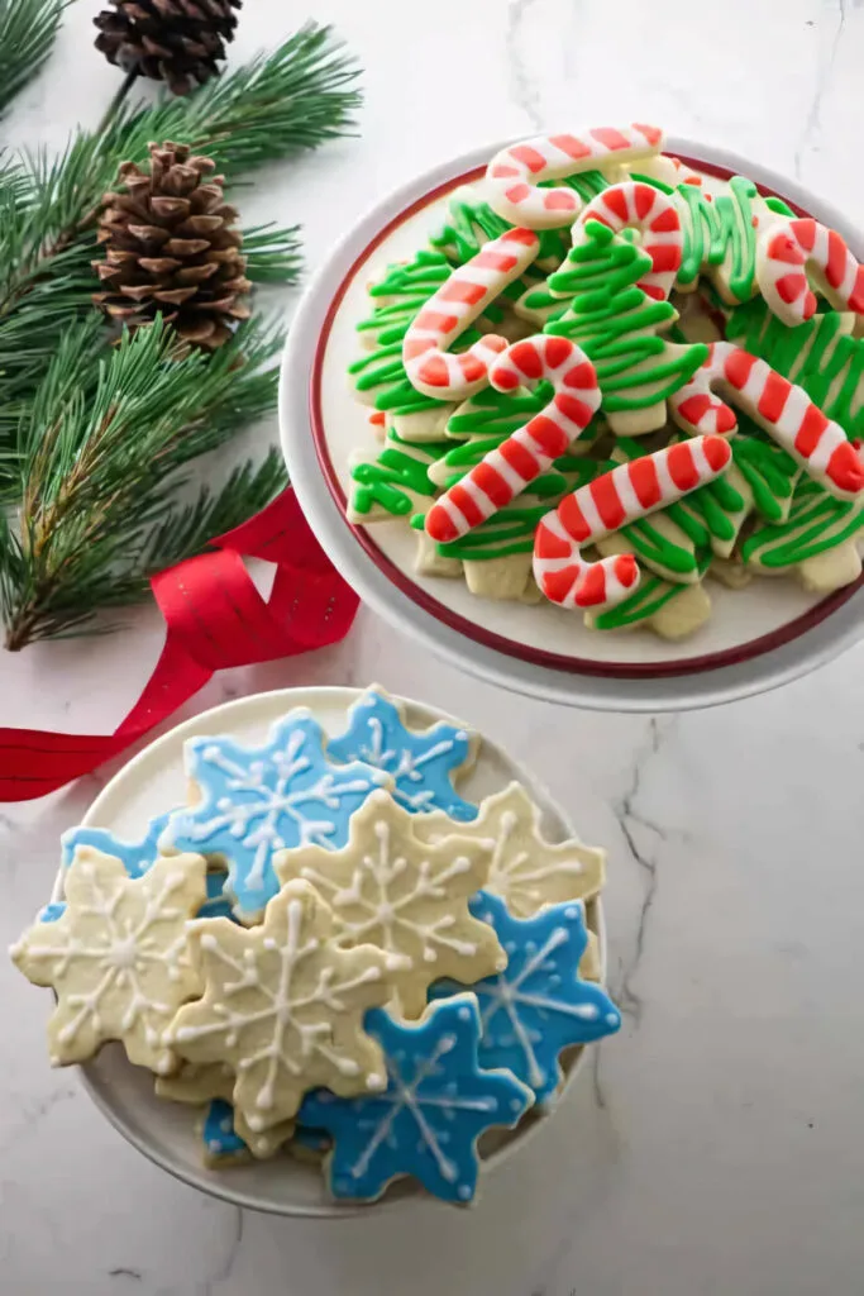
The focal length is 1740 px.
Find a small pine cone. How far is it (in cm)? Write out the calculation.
Pixel: (172, 249)
Endpoints: (152, 146), (196, 344)
Apparent size = √((196 − 152)² + (344 − 146)²) = 203 px
Physical size ≈ 8.5 cm
Depth = focal length × physical size / apparent size = 1740 × 8.5 / 203 = 72.9 cm
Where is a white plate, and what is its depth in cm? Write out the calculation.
Pixel: (137, 1081)
Endpoints: (218, 1194), (319, 689)
Apparent size = √((319 − 218)² + (1194 − 689)²) = 515 px
Physical size ≈ 18.8 cm
Depth = focal length × physical size / apparent size = 1740 × 18.8 / 515 = 63.5 cm
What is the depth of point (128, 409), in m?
0.68
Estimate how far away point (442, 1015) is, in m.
0.60
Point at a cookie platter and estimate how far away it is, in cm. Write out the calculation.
Pixel: (461, 800)
Endpoints: (30, 976), (600, 872)
Apparent size = √((600 − 30)² + (976 − 872)²) = 579 px
Physical size ≈ 21.5 cm
Depth = focal length × physical size / apparent size = 1740 × 21.5 / 579 = 64.6 cm
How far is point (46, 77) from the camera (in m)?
0.84
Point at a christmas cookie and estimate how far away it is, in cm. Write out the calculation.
Pixel: (282, 1008)
Endpoints: (280, 891), (292, 1114)
Apparent size = √((292 − 280)² + (1114 − 891)²) = 223 px
Physical size ≈ 7.7 cm
Depth = focal length × physical size / apparent size = 1740 × 7.7 / 223 = 60.1 cm
